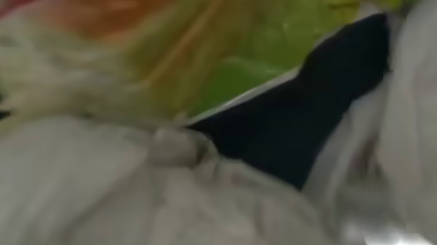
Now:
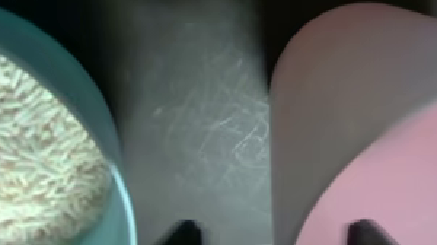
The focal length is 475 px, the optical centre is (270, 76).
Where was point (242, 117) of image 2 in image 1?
out of view
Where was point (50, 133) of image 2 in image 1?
out of view
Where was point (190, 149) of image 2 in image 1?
out of view
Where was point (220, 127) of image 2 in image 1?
out of view
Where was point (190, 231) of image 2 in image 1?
on the gripper
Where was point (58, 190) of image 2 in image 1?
out of view
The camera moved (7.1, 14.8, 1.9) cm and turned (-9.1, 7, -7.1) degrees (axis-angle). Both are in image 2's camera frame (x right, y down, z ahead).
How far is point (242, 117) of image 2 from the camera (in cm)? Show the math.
Same point in image 1: out of view, so can't triangulate
Estimated depth ≈ 15.6 cm
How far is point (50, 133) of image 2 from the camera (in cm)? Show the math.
Same point in image 1: out of view, so can't triangulate
Estimated depth ≈ 14.5 cm
